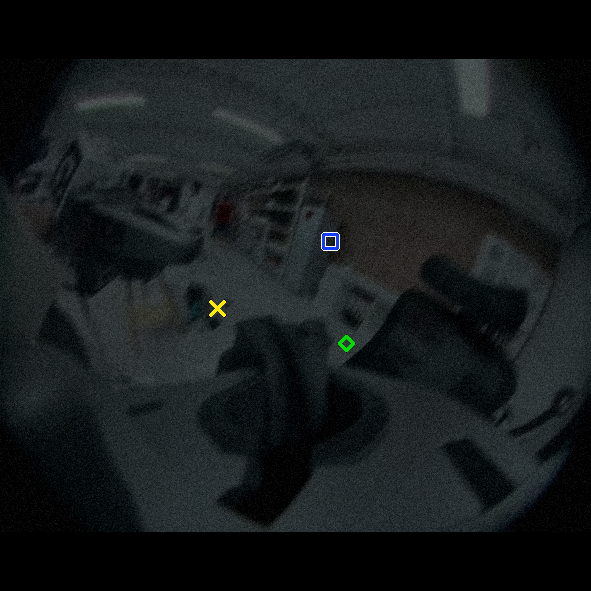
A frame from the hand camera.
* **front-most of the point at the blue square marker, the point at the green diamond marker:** The point at the green diamond marker.
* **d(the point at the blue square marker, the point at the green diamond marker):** 1.7m.
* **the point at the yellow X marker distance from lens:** 1.5m.
